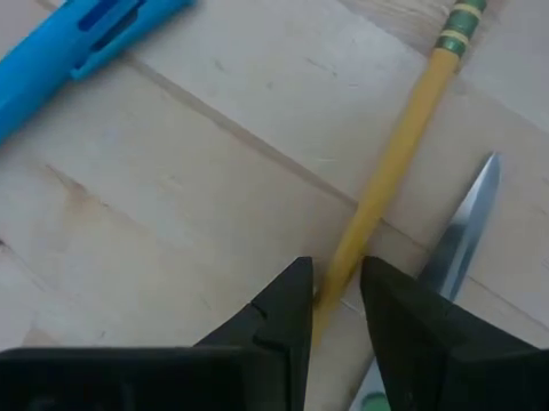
The left/right displacement of the scissor blade at pixel [463, 228] relative to the tool tip is 1.4in to the right.
